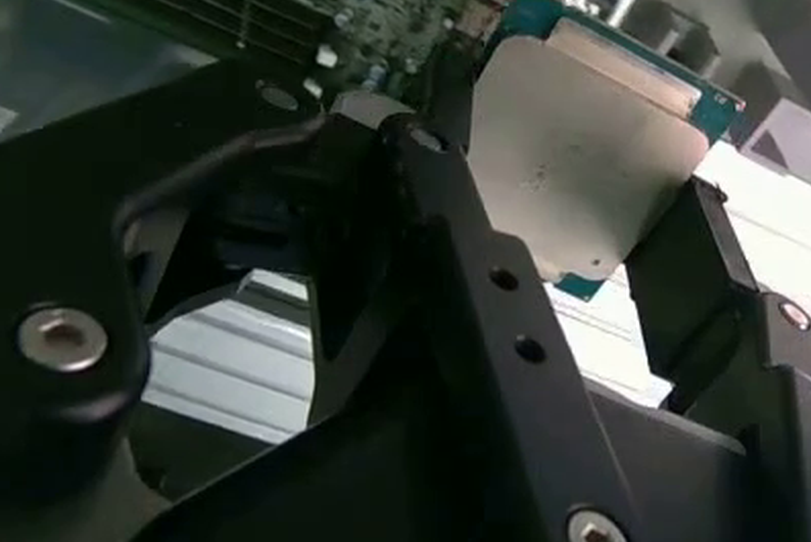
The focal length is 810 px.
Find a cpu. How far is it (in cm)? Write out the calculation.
Position in the image: (568, 142)
Edges: (473, 94), (667, 203)
Size in pixels = sqrt((667 - 473)**2 + (203 - 94)**2) = 223 px
Real size ~ 4.1 cm
Depth = focal length * real size / size in pixels = 810 * 4.1 / 223 = 14.9 cm
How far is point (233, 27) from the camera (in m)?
0.407
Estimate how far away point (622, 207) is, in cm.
14.8
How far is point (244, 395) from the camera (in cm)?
57.9
